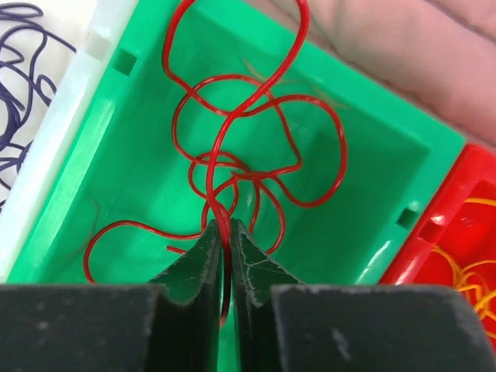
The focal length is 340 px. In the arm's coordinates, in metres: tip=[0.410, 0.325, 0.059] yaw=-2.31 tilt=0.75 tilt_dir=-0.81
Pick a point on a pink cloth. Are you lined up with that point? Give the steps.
Pink cloth: pixel (463, 53)
Spot straight below the gripper: (221, 206)
Offset right in the picture ≈ 0.123 m
Offset up in the picture ≈ 0.081 m
Picture right, in the arm's axes = (cos(yaw), sin(yaw)) = (cos(-2.31), sin(-2.31)) = (-0.674, -0.739)
Picture up, in the arm's axes = (-sin(yaw), cos(yaw)) = (0.739, -0.674)
Move = offset right · picture right + offset up · picture up = 0.123 · (-0.674, -0.739) + 0.081 · (0.739, -0.674) = (-0.023, -0.145) m
Target = tip + move = (0.410, 0.325) + (-0.023, -0.145) = (0.387, 0.180) m
Distance to move = √((-0.023)² + (-0.145)²) = 0.147 m
Lined up (within 0.02 m)? 0.147 ≥ 0.02, so no
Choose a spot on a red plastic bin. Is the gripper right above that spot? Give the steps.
Red plastic bin: pixel (477, 232)
Spot straight below the gripper: (221, 206)
Offset right in the picture ≈ 0.146 m
Offset up in the picture ≈ -0.015 m
Picture right, in the arm's axes = (cos(yaw), sin(yaw)) = (cos(-2.31), sin(-2.31)) = (-0.674, -0.739)
Picture up, in the arm's axes = (-sin(yaw), cos(yaw)) = (0.739, -0.674)
Move = offset right · picture right + offset up · picture up = 0.146 · (-0.674, -0.739) + (-0.015) · (0.739, -0.674) = (-0.109, -0.098) m
Target = tip + move = (0.410, 0.325) + (-0.109, -0.098) = (0.301, 0.227) m
Distance to move = √((-0.109)² + (-0.098)²) = 0.147 m
Lined up (within 0.02 m)? 0.147 ≥ 0.02, so no
